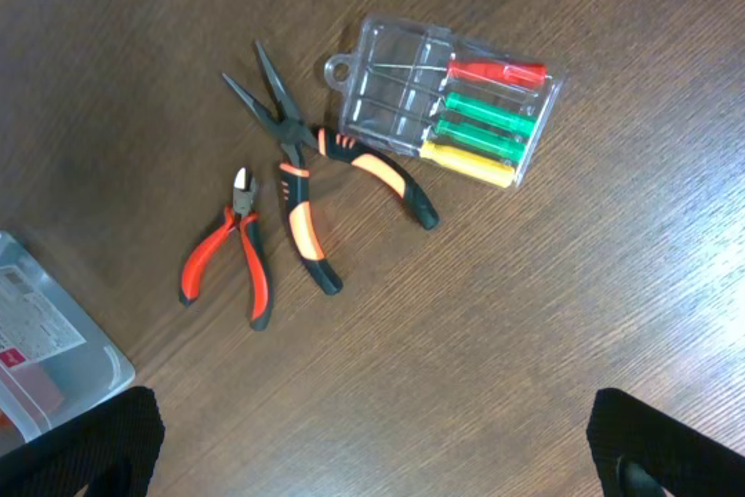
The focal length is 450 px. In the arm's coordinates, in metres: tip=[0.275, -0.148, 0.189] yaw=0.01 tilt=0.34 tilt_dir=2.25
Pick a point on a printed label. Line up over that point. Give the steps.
Printed label: at (15, 323)
Going straight down, the gripper lands at: (441, 251)
Gap right in the image ≈ -0.281 m
Gap up in the image ≈ -0.052 m
Image right, in the arm's axes = (cos(yaw), sin(yaw)) = (cos(0.01), sin(0.01)) = (1.000, 0.010)
Image up, in the arm's axes = (-sin(yaw), cos(yaw)) = (-0.010, 1.000)
Move = gap right * image right + gap up * image up = -0.281 * (1.000, 0.010) + (-0.052) * (-0.010, 1.000) = (-0.280, -0.055) m
Goal = tip + move = (0.275, -0.148) + (-0.280, -0.055) = (-0.005, -0.203) m
Distance to move = sqrt((-0.280)^2 + (-0.055)^2) = 0.285 m
Lined up before the move (within 0.02 m)? 0.285 >= 0.02, so no
